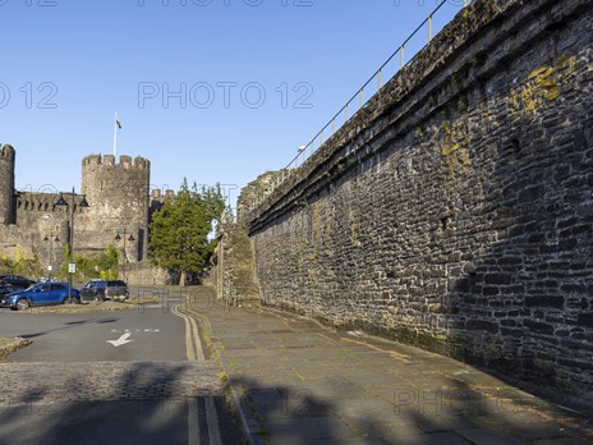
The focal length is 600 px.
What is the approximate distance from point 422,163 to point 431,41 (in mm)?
2255

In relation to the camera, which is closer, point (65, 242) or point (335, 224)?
point (335, 224)

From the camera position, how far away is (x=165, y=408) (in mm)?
7375

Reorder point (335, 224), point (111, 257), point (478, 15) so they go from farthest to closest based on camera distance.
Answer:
point (111, 257) → point (335, 224) → point (478, 15)

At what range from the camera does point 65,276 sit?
69.3 m

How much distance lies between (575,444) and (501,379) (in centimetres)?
312

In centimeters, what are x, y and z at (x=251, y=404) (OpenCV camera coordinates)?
(-54, 215, 707)

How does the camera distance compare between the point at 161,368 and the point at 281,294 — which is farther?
the point at 281,294

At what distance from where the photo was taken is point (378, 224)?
14.1 metres

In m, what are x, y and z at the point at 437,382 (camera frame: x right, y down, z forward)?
(1.90, 2.17, 8.21)

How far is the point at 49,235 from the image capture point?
7492 cm

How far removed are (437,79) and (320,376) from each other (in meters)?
5.52

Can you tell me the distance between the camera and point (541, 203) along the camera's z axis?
8077 millimetres

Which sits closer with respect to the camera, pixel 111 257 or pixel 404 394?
pixel 404 394

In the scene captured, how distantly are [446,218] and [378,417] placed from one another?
5213mm

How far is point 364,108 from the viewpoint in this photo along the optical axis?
14.4m

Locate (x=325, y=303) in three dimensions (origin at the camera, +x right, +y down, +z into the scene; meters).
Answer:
(0.87, 2.49, 18.49)

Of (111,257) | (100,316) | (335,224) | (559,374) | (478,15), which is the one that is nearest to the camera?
(559,374)

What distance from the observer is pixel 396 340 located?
12.9 metres

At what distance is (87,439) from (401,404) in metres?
3.46

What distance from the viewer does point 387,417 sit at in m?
6.36

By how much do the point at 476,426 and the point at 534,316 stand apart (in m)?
2.69

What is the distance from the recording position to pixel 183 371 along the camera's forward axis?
33.0ft
